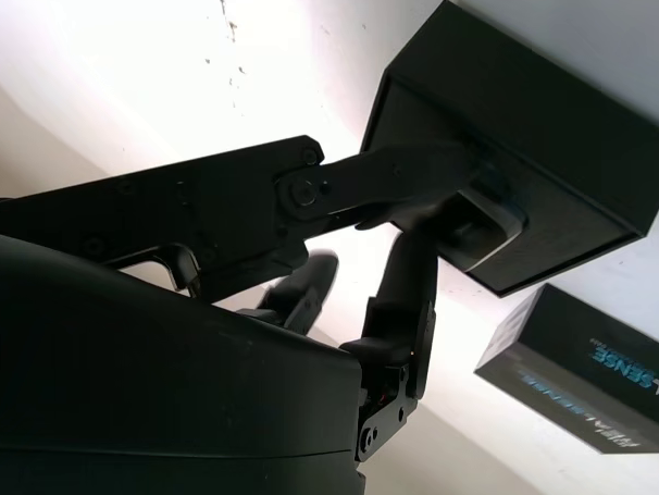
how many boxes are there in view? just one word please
two
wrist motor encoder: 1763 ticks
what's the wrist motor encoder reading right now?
1763 ticks
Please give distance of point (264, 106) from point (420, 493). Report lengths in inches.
around 34.7 in
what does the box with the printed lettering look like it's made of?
it looks like it's made of cardboard.
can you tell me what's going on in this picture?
a black robotic gripper is reaching its fingers toward a dark box on a pale surface, with a smaller printed box next to it.
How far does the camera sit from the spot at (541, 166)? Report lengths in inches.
around 4.7 in
